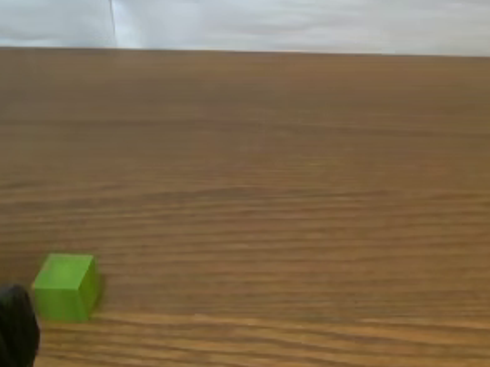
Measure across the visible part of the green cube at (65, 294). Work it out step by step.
Physical span: about 3.8 cm
Edge pixels: (65, 254), (65, 321)
Span in pixels = 321 - 254 = 67 px
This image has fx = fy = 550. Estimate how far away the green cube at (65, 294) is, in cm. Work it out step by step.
Depth = focal length * physical span / span in pixels = 550 * 3.8 / 67 = 31.2 cm
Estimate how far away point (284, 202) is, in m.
0.408
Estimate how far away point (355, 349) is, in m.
0.299
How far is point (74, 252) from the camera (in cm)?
36.0
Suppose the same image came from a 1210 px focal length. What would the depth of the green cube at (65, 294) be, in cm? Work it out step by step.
Depth = focal length * physical span / span in pixels = 1210 * 3.8 / 67 = 68.6 cm
